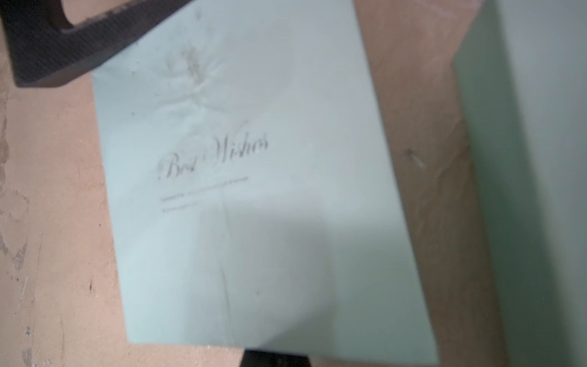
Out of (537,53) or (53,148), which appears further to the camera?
(53,148)

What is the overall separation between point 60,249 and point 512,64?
0.241 meters

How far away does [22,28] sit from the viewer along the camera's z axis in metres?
0.072

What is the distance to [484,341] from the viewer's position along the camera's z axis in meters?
0.081

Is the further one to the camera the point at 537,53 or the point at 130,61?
the point at 130,61

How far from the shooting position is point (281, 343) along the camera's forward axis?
69mm

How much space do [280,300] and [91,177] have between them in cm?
15.1

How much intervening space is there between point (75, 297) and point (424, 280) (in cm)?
20.4

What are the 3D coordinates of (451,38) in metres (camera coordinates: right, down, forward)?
(0.048, -0.042, 0.080)

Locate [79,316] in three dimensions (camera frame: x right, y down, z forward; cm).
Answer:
(-14.0, 8.1, 15.7)

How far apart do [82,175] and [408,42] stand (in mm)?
192

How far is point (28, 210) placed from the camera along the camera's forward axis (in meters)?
0.179

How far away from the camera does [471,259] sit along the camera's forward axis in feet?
0.265

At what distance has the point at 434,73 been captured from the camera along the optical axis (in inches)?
3.21

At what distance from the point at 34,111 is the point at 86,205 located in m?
0.093

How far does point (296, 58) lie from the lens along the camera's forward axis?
0.071 meters

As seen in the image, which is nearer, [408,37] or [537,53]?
[537,53]

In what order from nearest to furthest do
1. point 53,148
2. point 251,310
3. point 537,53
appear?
point 537,53, point 251,310, point 53,148

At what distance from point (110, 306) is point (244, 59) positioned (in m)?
0.157

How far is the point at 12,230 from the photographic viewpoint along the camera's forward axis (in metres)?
0.189

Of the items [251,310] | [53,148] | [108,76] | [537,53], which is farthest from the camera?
[53,148]

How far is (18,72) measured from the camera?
0.075m

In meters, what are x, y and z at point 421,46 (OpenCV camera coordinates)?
(0.041, -0.041, 0.082)
